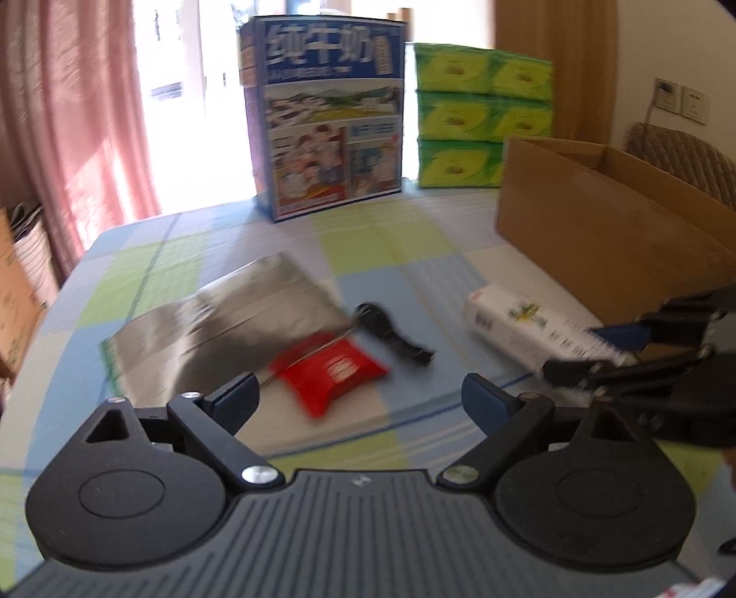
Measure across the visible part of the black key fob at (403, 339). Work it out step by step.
Physical span ≈ 7.4 cm
Opposite edges: (355, 308), (433, 359)
Span in the image = √((433 − 355)² + (359 − 308)²) = 93 px
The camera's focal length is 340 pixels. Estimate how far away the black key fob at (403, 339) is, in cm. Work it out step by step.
Depth = focal length × physical span ÷ span in the image = 340 × 7.4 ÷ 93 = 27.1 cm
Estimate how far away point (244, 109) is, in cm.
39.7
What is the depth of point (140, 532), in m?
0.037
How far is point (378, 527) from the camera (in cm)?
4.7
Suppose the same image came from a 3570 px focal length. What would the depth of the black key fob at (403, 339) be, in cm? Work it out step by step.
Depth = focal length × physical span ÷ span in the image = 3570 × 7.4 ÷ 93 = 284.1 cm
